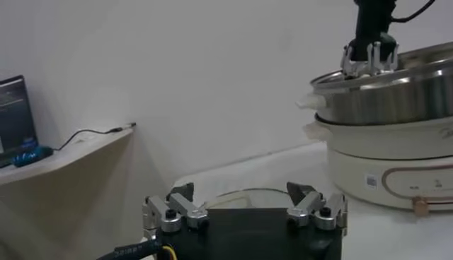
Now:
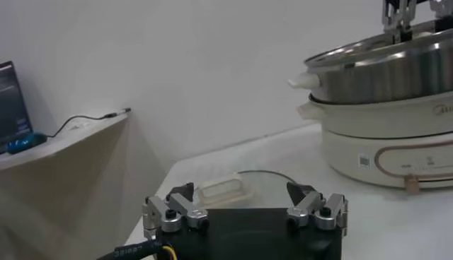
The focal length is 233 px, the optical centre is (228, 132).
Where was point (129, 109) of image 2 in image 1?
[135, 124]
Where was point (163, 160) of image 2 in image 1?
[166, 176]
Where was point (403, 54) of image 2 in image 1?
[407, 79]
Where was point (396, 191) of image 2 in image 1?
[404, 213]
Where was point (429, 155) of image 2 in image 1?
[436, 178]
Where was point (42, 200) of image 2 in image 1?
[42, 214]
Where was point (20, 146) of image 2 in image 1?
[28, 159]
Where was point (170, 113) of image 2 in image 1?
[175, 129]
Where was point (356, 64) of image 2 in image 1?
[361, 87]
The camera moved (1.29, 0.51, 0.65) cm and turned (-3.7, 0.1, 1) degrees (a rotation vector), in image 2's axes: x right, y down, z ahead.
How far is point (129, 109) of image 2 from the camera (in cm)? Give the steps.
In image 1: (135, 124)
Lens distortion: small
Without the rotation = (135, 124) rotated by (3.7, -0.1, -1) degrees = (134, 111)
Disparity in x = 134 - 129 = 5 px, too small to triangulate
Estimated depth ≈ 75.9 cm
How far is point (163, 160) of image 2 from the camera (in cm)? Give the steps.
In image 1: (166, 176)
Lens distortion: small
Without the rotation = (166, 176) rotated by (3.7, -0.1, -1) degrees = (167, 162)
Disparity in x = 167 - 163 = 4 px, too small to triangulate
Estimated depth ≈ 80.7 cm
